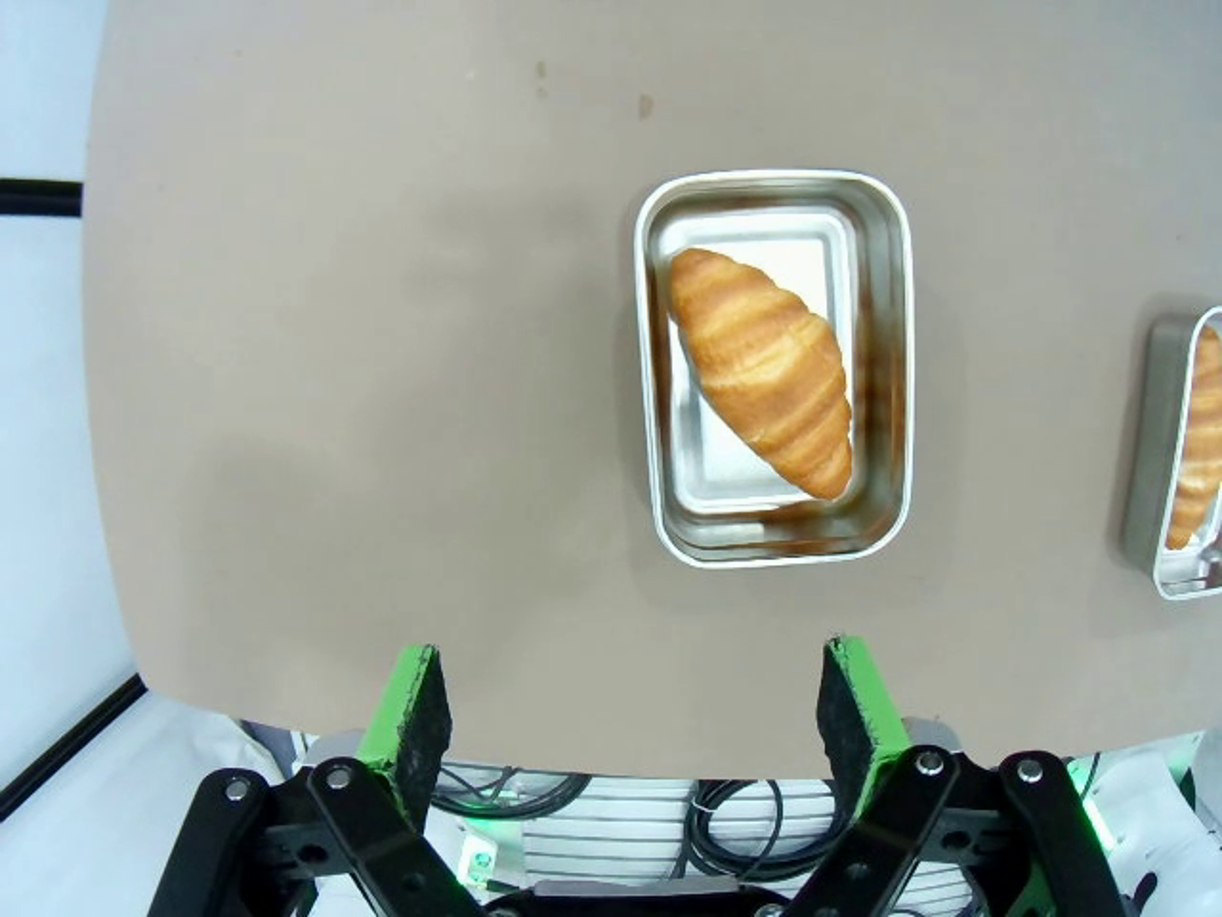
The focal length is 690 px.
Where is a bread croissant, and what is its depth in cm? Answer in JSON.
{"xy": [766, 358], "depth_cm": 30.8}
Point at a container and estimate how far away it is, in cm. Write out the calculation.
Location: (825, 234)
Edges: (768, 170), (787, 563)
Size in pixels = sqrt((787 - 768)**2 + (563 - 170)**2) = 393 px
Physical size ~ 19.7 cm
Depth = focal length * physical size / size in pixels = 690 * 19.7 / 393 = 34.6 cm
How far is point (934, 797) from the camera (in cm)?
8.4
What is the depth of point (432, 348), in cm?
36.4
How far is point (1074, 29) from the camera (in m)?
0.288
